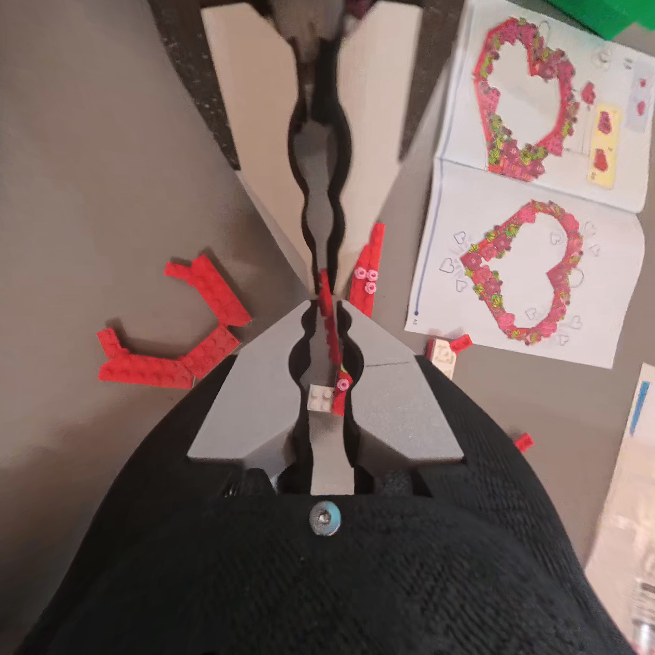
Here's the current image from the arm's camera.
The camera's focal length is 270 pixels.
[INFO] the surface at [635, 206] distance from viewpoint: 21.3 centimetres
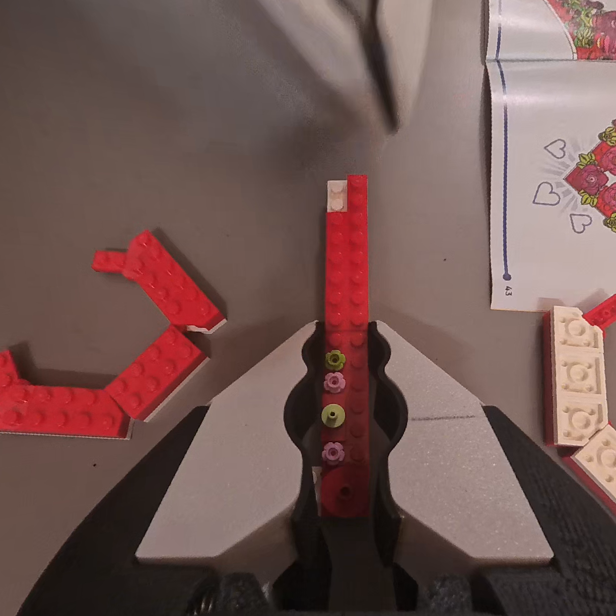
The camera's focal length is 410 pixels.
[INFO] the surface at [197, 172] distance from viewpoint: 19.4 centimetres
